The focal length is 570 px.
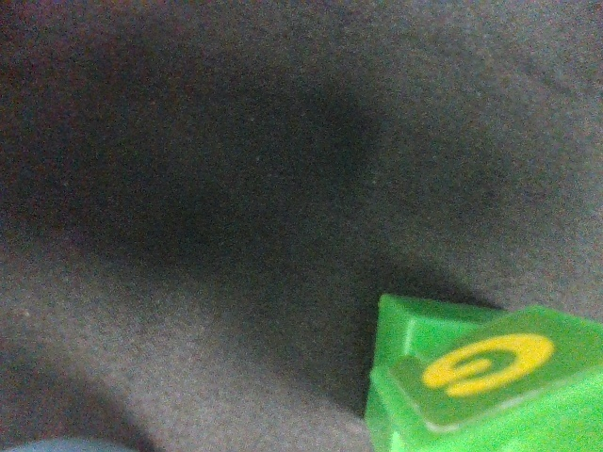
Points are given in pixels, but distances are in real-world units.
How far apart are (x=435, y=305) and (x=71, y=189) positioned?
0.090 m

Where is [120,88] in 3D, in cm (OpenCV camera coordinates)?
(-4.3, -3.3, 13.7)

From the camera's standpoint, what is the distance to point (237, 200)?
0.137 meters

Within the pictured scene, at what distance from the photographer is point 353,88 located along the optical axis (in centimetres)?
13.6

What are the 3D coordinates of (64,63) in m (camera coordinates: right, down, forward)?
(-0.057, -0.039, 0.137)

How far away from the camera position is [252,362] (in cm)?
13.8

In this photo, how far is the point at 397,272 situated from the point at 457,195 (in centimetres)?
2.3

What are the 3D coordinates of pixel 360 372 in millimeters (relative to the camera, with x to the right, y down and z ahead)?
(14, 35, 138)

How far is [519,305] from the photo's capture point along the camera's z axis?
0.137 metres

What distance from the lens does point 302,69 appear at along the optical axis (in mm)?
136

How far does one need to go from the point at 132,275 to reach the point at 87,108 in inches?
1.62

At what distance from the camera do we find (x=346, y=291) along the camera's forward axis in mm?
137

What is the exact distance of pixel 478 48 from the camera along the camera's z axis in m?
0.135

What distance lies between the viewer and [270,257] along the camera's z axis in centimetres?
13.8

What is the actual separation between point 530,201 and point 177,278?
0.086 metres

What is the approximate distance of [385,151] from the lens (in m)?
0.136

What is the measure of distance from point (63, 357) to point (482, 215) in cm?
10.6

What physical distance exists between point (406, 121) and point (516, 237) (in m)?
0.038
